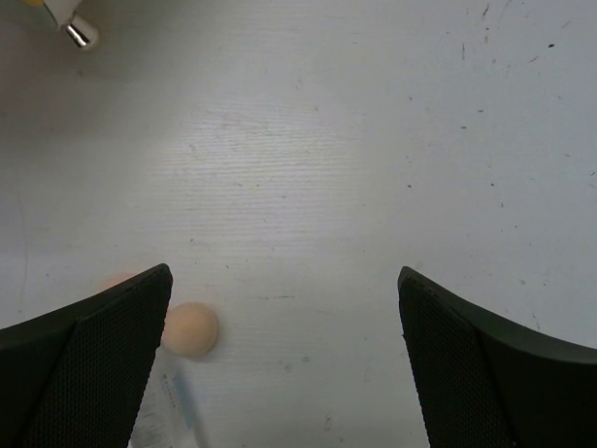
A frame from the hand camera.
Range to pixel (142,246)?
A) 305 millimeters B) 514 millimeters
A

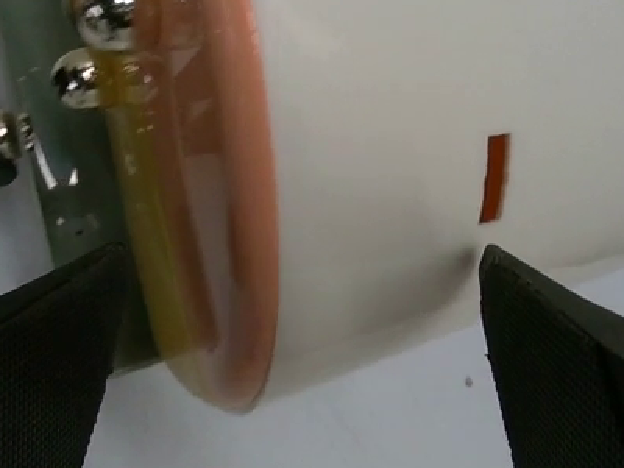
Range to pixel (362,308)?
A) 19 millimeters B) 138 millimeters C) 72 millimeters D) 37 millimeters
B

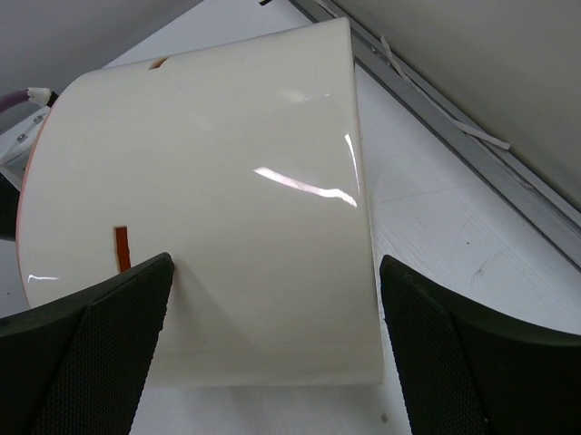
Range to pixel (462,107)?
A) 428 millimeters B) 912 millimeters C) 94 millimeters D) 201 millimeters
A

